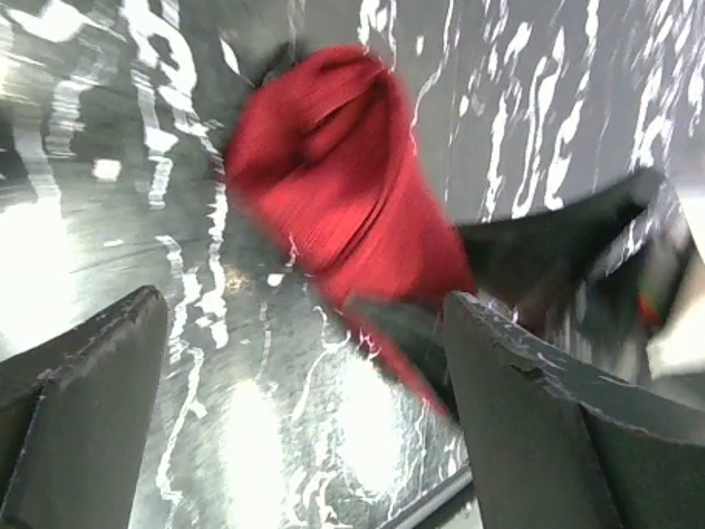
[request] Report the depth value at the napkin at 345,178.
[reply] Estimated at 23.6 centimetres.
[request] Give me the side offset to the napkin at 345,178, measured from the fingertips.
[reply] Just about 1.3 centimetres right.
